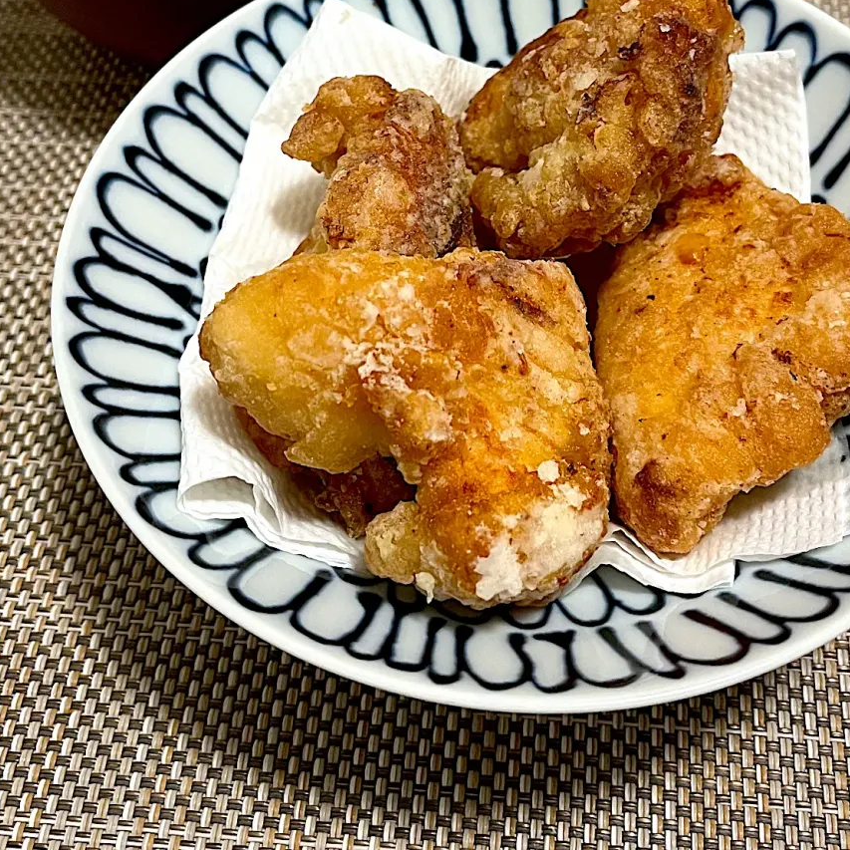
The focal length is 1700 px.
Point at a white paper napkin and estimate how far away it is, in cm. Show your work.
Position in the image: (289, 219)
Edges: (218, 239), (840, 438)
Size in the image = sqrt((840 - 218)**2 + (438 - 239)**2) = 653 px
Physical size ~ 13.7 cm
Distance from the camera = focal length * physical size / size in the image = 1700 * 13.7 / 653 = 35.7 cm
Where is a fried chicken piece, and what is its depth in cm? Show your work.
Position in the image: (433, 407)
Edges: (257, 276), (602, 536)
Size in the image = sqrt((602 - 257)**2 + (536 - 276)**2) = 432 px
Physical size ~ 7.7 cm
Distance from the camera = focal length * physical size / size in the image = 1700 * 7.7 / 432 = 30.3 cm
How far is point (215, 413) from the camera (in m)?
0.328
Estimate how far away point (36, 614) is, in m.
0.335
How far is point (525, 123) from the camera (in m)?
0.345
